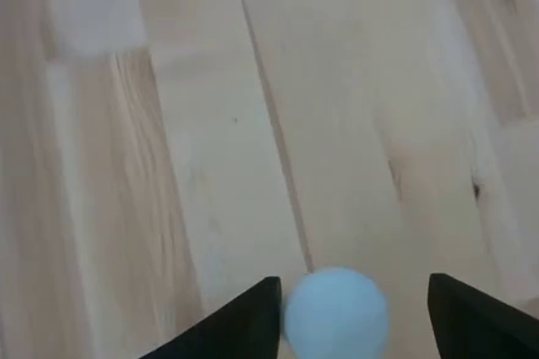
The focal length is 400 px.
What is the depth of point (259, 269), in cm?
15.9
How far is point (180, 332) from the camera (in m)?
0.154
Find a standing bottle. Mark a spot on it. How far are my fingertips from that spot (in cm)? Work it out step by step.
Where the fingertips would meet: pixel (353, 293), depth ~ 11.0 cm
Standing bottle: pixel (336, 320), depth ~ 9.5 cm
Forward = object depth - fingertip depth = 9.5 - 11.0 = -1.5 cm
Right of the fingertips ~ -0.5 cm
Down from the fingertips ~ 0.4 cm
Straight-line distance = sqrt(forward**2 + right**2 + down**2) = sqrt((-1.5)**2 + (-0.5)**2 + 0.4**2) = 1.6 cm
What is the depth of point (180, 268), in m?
0.158
